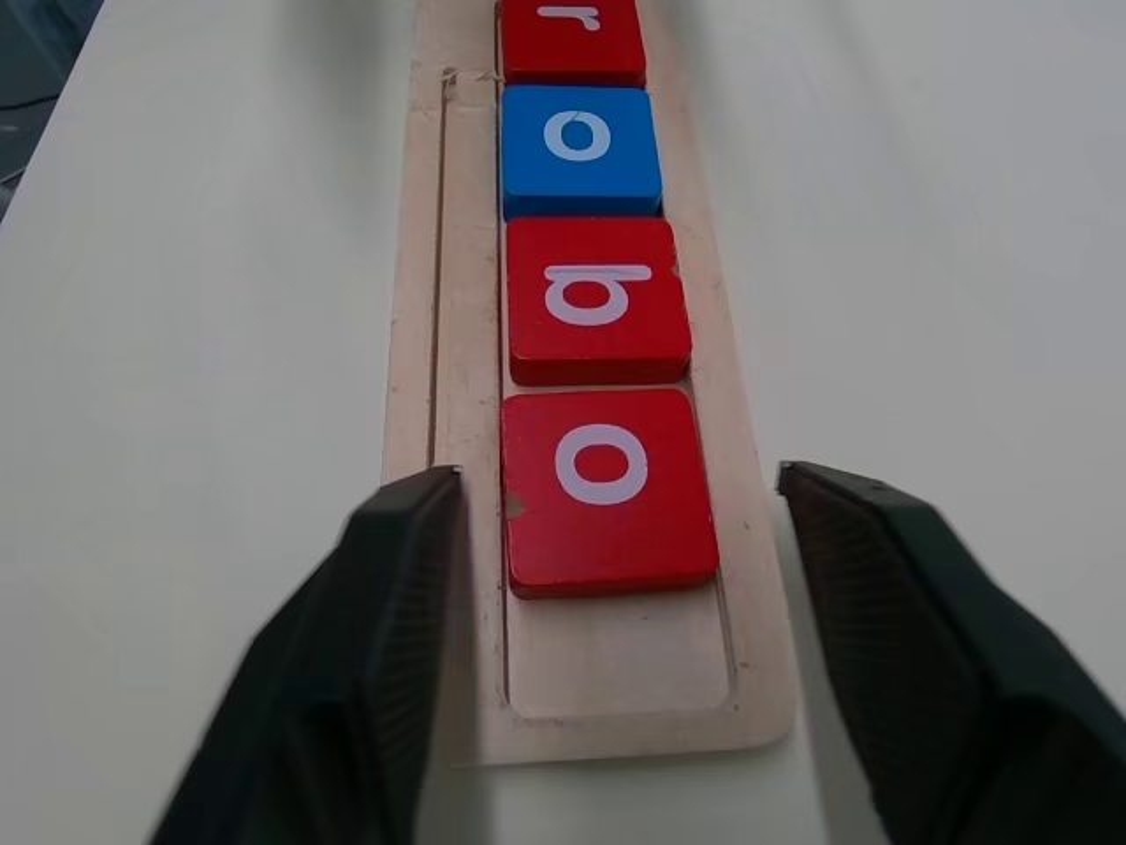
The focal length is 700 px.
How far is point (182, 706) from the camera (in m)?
0.100
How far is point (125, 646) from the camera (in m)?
0.103
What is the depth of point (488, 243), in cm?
13.3
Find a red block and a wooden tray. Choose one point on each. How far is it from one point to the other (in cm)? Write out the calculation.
Red block: pixel (607, 506), depth ~ 10.5 cm
Wooden tray: pixel (671, 673), depth ~ 10.3 cm
Difference in the image plane ~ 2.6 cm
Depth difference = 10.5 - 10.3 = 0.2 cm
Total distance = sqrt(difference in the image plane**2 + depth difference**2) = sqrt(2.6**2 + 0.2**2) = 2.6 cm
